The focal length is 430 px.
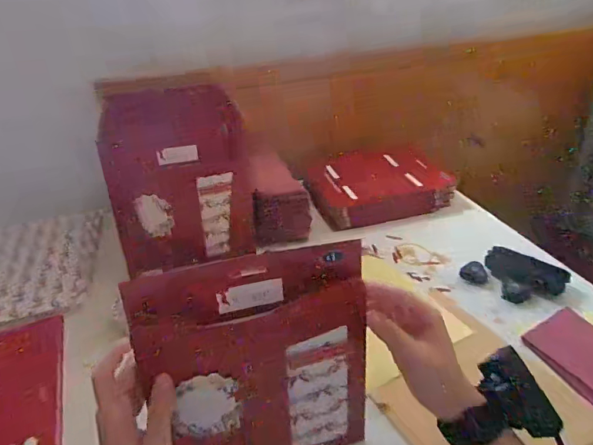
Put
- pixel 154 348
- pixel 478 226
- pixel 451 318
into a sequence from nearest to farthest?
1. pixel 154 348
2. pixel 451 318
3. pixel 478 226

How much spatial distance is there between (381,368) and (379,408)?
0.042 metres

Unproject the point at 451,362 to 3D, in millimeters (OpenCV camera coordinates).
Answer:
(141, 125, 400)

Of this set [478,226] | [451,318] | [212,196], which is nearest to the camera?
[451,318]

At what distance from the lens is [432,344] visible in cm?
40.7

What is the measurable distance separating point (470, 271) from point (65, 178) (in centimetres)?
70.3

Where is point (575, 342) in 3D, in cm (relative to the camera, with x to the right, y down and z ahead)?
(34.2, 14.5, 53.9)

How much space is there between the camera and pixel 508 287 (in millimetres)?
636

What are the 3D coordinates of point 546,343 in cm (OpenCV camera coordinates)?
(31.1, 14.8, 54.7)

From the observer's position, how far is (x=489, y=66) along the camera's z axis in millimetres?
878

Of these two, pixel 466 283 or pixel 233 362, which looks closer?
pixel 233 362

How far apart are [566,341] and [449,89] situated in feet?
1.973

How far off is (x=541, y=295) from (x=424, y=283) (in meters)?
0.159

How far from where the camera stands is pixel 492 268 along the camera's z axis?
670 millimetres

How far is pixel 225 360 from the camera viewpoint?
0.375 meters

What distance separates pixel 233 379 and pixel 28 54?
59.3cm

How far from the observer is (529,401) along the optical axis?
38.0 centimetres

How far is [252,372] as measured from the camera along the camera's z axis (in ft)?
1.258

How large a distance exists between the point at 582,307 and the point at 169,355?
0.601 m

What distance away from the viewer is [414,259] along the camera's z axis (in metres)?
0.719

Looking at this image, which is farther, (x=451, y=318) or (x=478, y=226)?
(x=478, y=226)

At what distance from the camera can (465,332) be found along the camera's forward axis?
57.8cm
